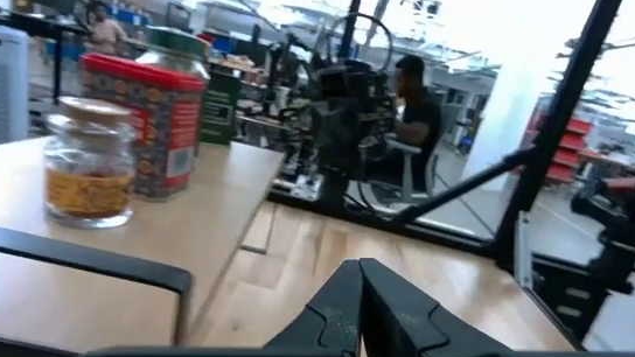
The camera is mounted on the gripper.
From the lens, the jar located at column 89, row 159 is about 19 cm away.
